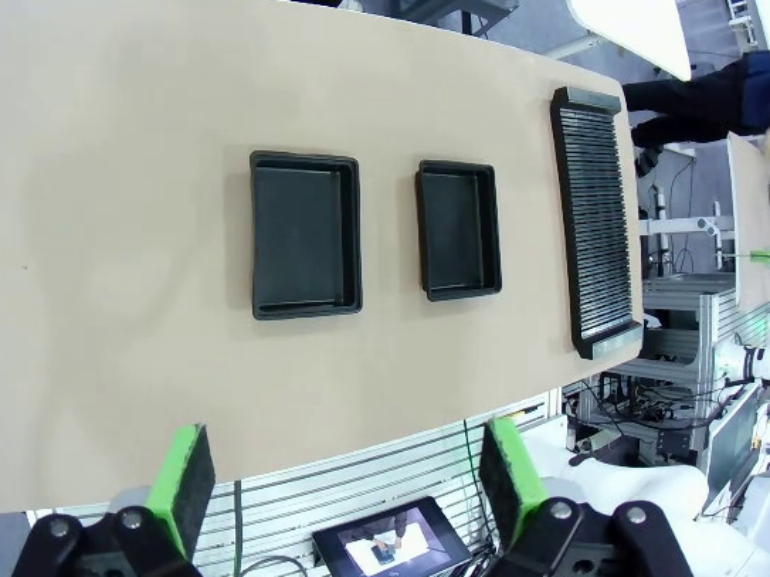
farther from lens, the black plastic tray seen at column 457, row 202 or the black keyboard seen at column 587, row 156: black keyboard
